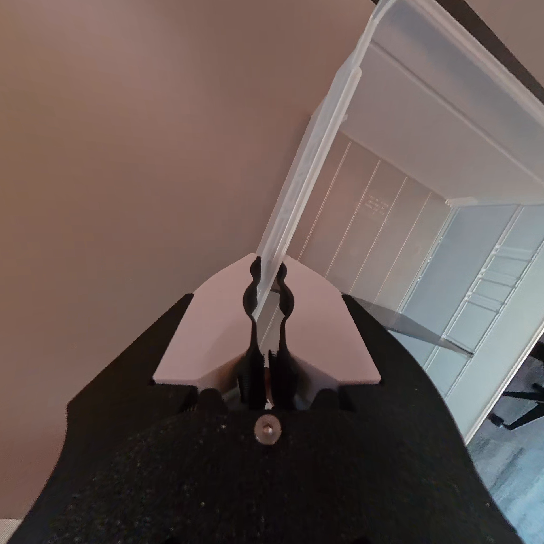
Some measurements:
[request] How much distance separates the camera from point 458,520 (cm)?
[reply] 3.9
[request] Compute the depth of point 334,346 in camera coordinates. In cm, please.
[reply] 7.4
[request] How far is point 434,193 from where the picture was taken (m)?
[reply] 0.236
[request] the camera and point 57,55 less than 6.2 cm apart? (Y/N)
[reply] N.
